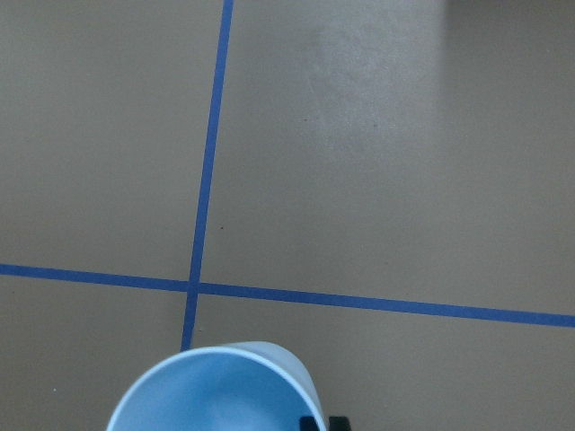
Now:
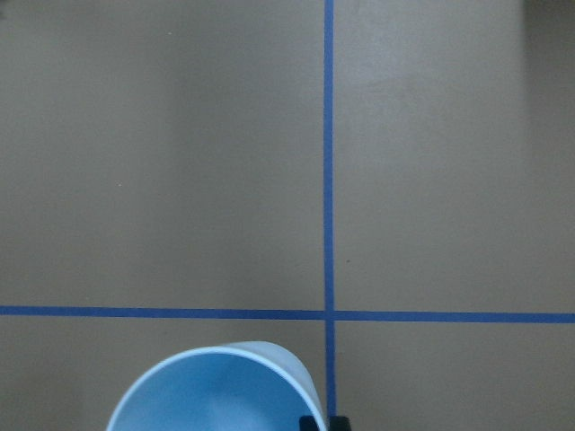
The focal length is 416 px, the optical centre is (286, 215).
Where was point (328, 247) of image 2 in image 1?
[201, 210]
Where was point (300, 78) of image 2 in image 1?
[195, 22]
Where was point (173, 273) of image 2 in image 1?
[30, 225]
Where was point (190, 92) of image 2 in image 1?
[75, 30]
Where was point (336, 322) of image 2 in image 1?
[199, 296]
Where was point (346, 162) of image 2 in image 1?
[233, 117]
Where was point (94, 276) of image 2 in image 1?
out of view
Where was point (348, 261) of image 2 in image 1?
[221, 228]
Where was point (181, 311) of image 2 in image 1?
[33, 267]
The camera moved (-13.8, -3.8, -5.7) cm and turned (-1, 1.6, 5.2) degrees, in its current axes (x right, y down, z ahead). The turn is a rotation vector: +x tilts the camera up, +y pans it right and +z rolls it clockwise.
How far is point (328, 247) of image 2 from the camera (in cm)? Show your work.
Same point in image 1: (201, 210)
Lens distortion: small
Corrected for the turn = (201, 210) rotated by (1, -1.6, -5.2) degrees = (188, 211)
Parallax in x = 188 - 328 = -140 px
Pixels from centre = 188 - 286 = -98 px
Depth = (focal length * move right - pixels from centre * move ahead) / parallax = (416 * (-13.8) - (-98) * (-5.7)) / (-140) = (-5740.8 - 558.6) / (-140) = -6299.4 / (-140) = 45.0 cm
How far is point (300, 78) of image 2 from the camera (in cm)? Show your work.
Same point in image 1: (195, 22)
Lens distortion: small
Corrected for the turn = (195, 22) rotated by (1, -1.6, -5.2) degrees = (164, 21)
Parallax in x = 164 - 300 = -136 px
Pixels from centre = 164 - 286 = -122 px
Depth = (focal length * move right - pixels from centre * move ahead) / parallax = (416 * (-13.8) - (-122) * (-5.7)) / (-136) = (-5740.8 - 695.4) / (-136) = -6436.2 / (-136) = 47.3 cm
